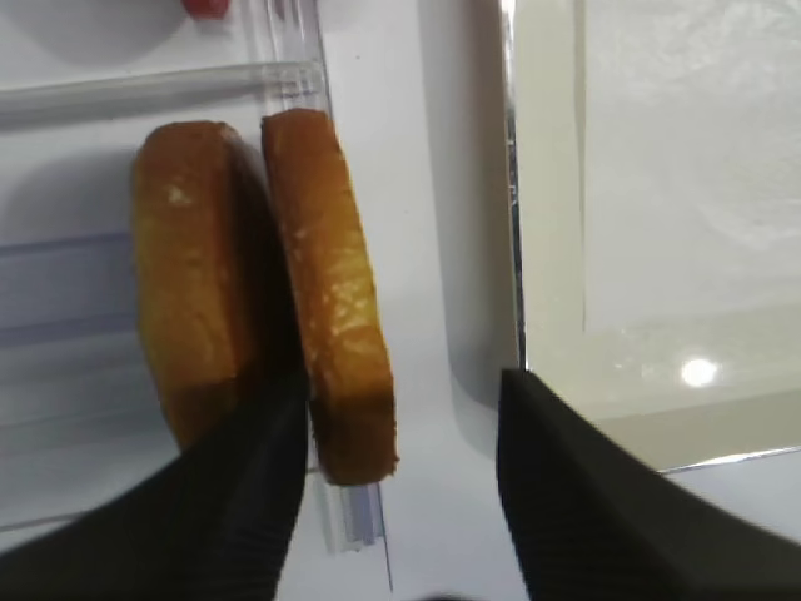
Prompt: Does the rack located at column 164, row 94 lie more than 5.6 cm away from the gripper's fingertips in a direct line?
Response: Yes

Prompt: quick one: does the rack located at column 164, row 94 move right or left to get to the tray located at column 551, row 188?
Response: Right

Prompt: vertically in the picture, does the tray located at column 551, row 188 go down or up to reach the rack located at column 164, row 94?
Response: Up

